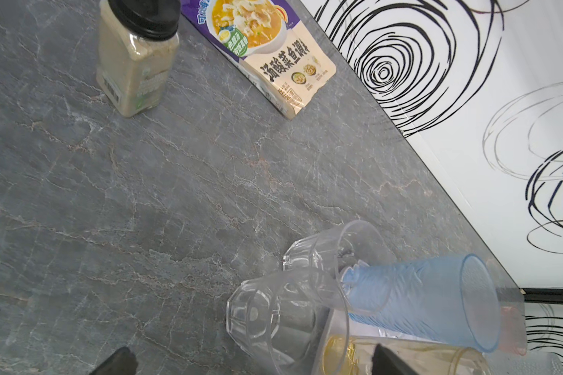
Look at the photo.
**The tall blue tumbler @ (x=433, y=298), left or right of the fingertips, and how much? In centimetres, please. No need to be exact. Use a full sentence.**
The side-to-side move that centers the gripper on the tall blue tumbler @ (x=433, y=298) is 17cm right.

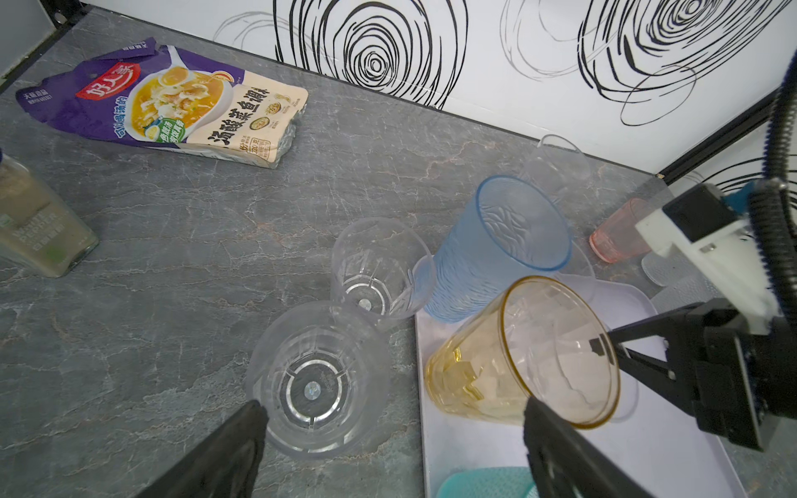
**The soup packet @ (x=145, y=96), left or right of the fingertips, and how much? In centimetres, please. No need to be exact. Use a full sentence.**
The side-to-side move that centers the gripper on the soup packet @ (x=145, y=96) is 28cm left.

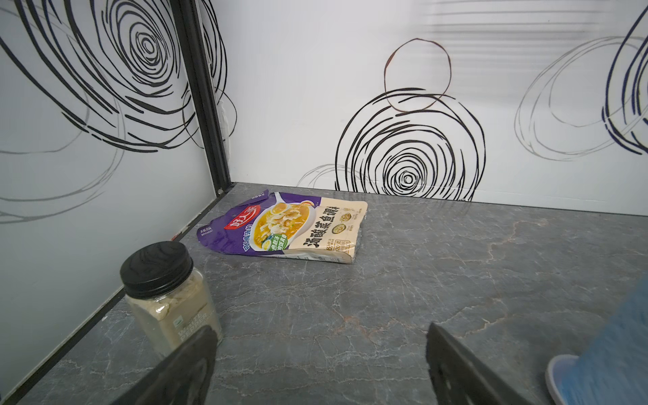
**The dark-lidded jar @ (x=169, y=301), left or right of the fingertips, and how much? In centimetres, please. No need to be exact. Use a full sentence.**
The side-to-side move that centers the gripper on the dark-lidded jar @ (x=169, y=301) is 11cm left.

